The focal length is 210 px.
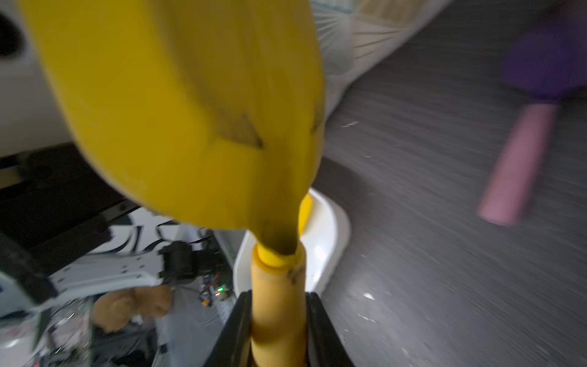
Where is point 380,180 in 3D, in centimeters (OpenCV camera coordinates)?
(13.6, -0.5, 29.5)

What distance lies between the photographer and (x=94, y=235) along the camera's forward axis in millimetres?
153

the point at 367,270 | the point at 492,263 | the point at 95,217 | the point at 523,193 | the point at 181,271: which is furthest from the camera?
the point at 181,271

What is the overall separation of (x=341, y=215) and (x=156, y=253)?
415mm

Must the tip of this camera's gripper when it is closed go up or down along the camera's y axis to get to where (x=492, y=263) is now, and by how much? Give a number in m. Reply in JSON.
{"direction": "down", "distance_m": 0.023}

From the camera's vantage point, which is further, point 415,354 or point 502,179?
point 415,354

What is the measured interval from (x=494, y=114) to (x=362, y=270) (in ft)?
0.758

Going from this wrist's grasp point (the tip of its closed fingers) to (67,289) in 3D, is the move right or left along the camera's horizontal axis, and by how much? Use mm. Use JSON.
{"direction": "left", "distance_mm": 379}

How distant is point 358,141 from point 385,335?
0.256m

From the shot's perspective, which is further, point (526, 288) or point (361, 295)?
point (361, 295)

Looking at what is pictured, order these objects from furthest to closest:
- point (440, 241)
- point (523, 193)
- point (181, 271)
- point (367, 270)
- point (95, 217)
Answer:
point (181, 271) > point (367, 270) > point (440, 241) > point (523, 193) > point (95, 217)

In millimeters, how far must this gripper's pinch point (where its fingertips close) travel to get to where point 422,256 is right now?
229

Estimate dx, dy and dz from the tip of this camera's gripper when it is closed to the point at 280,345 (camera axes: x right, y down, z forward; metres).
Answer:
(-0.002, -0.005, -0.033)

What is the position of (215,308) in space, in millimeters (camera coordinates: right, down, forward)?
(-185, 309, 549)

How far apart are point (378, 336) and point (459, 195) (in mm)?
197

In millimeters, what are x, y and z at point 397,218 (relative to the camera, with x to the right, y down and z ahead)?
(149, 42, 273)

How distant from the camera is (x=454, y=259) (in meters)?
0.228

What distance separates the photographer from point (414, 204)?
26.1 centimetres

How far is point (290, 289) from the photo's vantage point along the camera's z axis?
61 millimetres

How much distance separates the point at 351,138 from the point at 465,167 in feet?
0.491

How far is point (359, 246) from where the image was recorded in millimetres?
307

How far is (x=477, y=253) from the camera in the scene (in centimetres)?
21.5

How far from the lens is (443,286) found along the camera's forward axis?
23.2 centimetres

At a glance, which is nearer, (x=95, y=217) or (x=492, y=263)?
(x=95, y=217)

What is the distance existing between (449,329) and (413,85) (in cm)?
27.8

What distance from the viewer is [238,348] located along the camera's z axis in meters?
0.056

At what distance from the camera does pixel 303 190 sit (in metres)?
0.064
